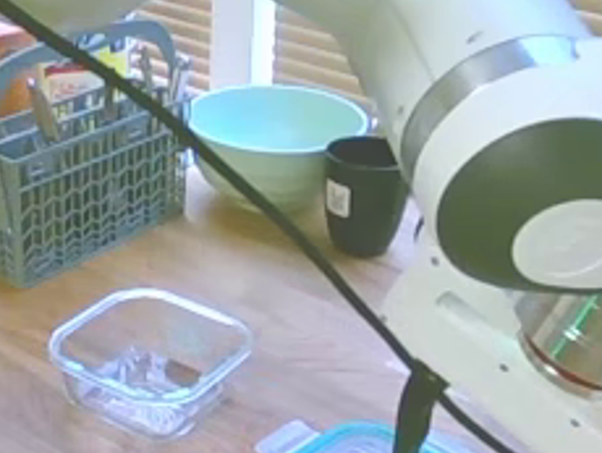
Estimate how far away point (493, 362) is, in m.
0.534
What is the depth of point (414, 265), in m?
0.548
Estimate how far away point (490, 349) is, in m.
0.532
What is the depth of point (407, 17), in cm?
43.0
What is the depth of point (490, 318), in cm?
52.8
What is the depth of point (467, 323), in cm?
53.8
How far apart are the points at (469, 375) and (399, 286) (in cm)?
6.1
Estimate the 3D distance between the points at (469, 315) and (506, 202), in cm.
17.8
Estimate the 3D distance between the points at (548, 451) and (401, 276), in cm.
11.9
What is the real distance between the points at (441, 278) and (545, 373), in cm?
7.1
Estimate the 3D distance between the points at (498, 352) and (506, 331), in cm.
1.3
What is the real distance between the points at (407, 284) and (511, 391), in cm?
7.8
